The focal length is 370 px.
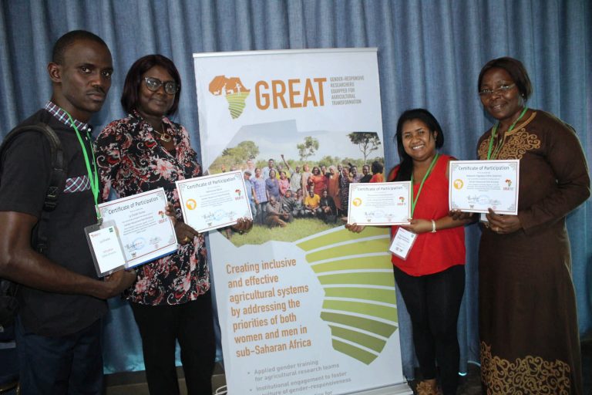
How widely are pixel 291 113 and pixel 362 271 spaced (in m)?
1.26

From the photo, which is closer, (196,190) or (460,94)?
(196,190)

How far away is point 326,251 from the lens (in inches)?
107

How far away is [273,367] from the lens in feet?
8.64

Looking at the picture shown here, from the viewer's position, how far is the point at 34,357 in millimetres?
1582

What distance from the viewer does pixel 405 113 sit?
8.32 feet

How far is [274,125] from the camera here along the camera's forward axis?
103 inches

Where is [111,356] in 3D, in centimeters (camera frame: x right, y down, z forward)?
(-149, 128, 301)

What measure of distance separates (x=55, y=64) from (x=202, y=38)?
4.77 feet

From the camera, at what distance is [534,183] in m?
2.18

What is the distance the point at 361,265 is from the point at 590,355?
2.16m

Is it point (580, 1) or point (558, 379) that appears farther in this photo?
point (580, 1)

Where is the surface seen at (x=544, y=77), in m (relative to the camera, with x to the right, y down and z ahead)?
(2.19, -1.06, 3.29)

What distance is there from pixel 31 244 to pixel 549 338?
2730 mm

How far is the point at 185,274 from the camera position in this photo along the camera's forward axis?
207 centimetres

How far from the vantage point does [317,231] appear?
8.85 feet

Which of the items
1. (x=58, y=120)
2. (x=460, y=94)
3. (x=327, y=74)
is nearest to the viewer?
(x=58, y=120)

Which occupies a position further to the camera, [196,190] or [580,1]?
[580,1]

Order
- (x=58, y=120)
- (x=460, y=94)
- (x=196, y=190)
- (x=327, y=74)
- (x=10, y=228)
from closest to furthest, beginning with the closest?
(x=10, y=228)
(x=58, y=120)
(x=196, y=190)
(x=327, y=74)
(x=460, y=94)

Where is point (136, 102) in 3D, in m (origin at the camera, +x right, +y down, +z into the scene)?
(-0.88, -0.52, 2.06)

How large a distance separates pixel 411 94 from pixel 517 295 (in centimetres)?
169

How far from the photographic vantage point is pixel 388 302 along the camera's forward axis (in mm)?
2787

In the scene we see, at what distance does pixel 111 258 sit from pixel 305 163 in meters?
1.46
